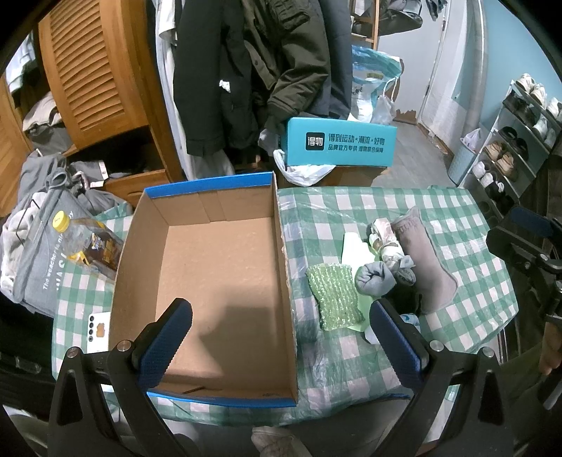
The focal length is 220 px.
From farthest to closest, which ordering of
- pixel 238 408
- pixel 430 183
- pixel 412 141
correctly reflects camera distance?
pixel 412 141 → pixel 430 183 → pixel 238 408

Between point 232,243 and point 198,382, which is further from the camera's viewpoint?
point 232,243

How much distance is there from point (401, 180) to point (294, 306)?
1.078 meters

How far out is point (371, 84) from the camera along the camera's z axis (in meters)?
0.450

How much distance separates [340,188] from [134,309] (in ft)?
1.470

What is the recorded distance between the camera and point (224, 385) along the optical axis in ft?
0.818

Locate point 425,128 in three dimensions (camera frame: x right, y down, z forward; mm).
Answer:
(1294, -957, 1405)

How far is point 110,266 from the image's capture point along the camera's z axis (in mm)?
274

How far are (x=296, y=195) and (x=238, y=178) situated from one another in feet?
0.476

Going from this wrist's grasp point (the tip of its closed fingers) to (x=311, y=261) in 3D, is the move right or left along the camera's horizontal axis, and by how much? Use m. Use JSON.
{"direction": "right", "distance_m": 0.053}

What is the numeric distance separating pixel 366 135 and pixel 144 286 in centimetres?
64.1

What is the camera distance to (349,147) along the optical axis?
1.800ft

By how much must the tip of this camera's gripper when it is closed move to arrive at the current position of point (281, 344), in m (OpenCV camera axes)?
(0.003, 0.122, 0.157)

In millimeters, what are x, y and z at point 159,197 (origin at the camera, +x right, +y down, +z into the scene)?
(-206, -68, 324)

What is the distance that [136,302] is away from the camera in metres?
0.267

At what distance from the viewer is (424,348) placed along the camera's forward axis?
61mm

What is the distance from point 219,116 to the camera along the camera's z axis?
50.7 cm

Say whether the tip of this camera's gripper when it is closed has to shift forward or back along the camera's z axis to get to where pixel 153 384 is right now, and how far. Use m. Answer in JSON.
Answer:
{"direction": "back", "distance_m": 0.072}

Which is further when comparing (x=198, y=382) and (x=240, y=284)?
(x=240, y=284)

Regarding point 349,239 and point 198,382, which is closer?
point 198,382

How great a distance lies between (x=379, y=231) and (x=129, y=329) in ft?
1.468

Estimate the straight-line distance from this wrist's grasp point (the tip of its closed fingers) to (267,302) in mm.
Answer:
205

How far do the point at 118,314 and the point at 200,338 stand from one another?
0.426ft

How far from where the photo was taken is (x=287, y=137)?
51.8 cm

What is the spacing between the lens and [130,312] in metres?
0.247

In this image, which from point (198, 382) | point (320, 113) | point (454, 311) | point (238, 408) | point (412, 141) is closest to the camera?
point (238, 408)

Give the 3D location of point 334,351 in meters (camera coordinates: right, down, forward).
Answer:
(0.079, 0.165, 0.273)
